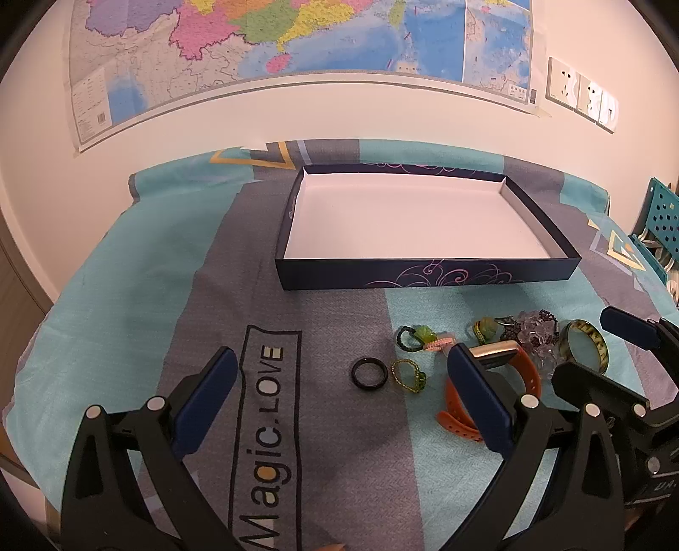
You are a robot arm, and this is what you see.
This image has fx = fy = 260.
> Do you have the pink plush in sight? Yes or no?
no
